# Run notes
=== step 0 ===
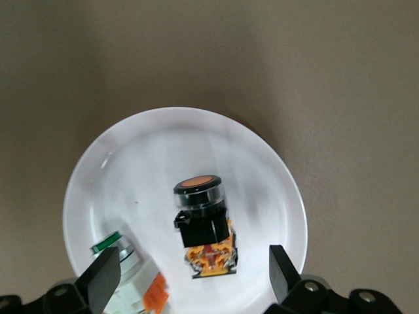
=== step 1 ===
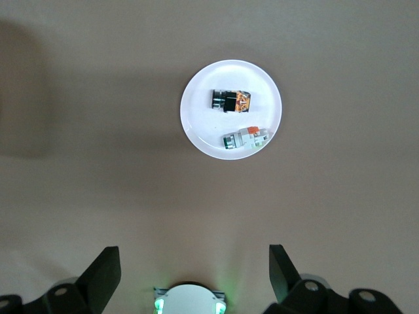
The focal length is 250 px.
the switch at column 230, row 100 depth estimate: 44.1cm.
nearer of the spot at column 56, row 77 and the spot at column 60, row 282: The spot at column 56, row 77.
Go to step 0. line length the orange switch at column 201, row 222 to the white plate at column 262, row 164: 6.0cm.
